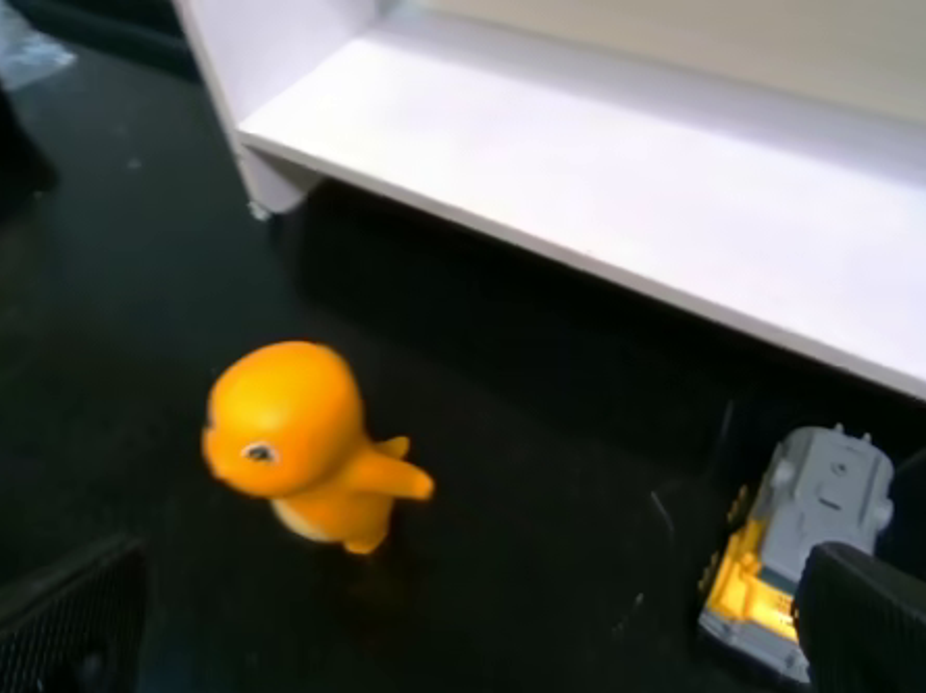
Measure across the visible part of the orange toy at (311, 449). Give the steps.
Physical span ~ 5.7 cm
Endpoints: (263, 496), (361, 402)
Apparent span = sqrt((361 - 263)**2 + (496 - 402)**2) = 136 px
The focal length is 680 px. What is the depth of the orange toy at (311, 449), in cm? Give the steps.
Distance from the camera = focal length * physical span / apparent span = 680 * 5.7 / 136 = 28.5 cm
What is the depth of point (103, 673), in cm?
9.0
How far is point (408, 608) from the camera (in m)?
0.349
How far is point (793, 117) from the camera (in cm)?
41.6
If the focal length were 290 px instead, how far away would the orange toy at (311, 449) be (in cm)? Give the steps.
Distance from the camera = focal length * physical span / apparent span = 290 * 5.7 / 136 = 12.2 cm
